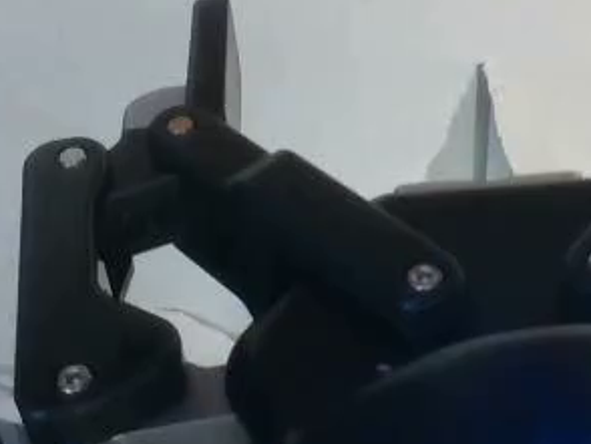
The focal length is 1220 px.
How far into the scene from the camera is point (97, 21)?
67.5cm

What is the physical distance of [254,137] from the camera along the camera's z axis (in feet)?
2.438

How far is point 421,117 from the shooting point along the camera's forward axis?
28.60 inches

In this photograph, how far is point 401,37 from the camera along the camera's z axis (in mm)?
679

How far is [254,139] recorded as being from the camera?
0.744 meters

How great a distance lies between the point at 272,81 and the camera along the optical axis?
70.7cm

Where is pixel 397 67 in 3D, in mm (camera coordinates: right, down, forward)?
(58, -89, 697)

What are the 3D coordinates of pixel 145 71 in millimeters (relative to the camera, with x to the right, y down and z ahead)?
(-87, -87, 703)

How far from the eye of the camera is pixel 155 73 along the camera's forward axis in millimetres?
705

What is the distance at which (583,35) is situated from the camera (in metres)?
0.676

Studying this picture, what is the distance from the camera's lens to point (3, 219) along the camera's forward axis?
0.811 metres
